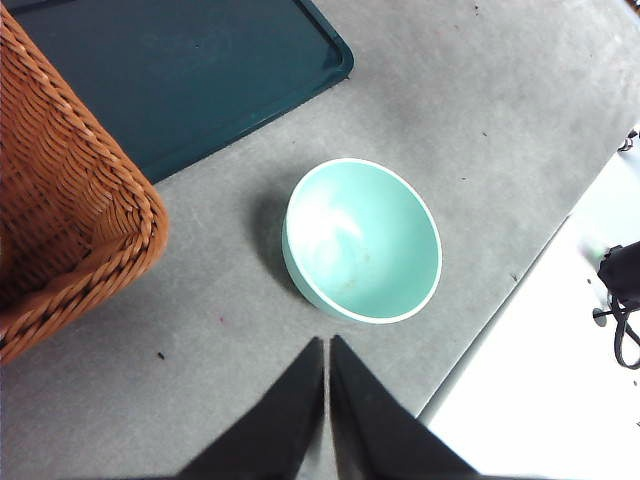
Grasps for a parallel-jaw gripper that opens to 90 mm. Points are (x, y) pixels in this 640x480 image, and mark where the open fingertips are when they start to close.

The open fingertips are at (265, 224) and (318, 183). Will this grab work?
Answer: No

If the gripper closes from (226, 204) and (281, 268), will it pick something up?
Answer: No

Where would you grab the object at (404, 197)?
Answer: [[368, 264], [422, 327]]

